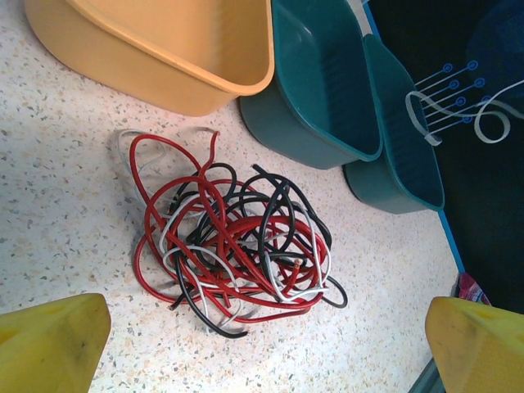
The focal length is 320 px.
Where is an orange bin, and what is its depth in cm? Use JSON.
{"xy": [186, 48], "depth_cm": 27.6}
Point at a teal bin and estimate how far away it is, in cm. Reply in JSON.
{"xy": [337, 115], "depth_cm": 39.5}
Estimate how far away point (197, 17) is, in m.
0.298
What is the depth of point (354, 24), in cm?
40.9
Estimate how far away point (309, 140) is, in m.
0.280
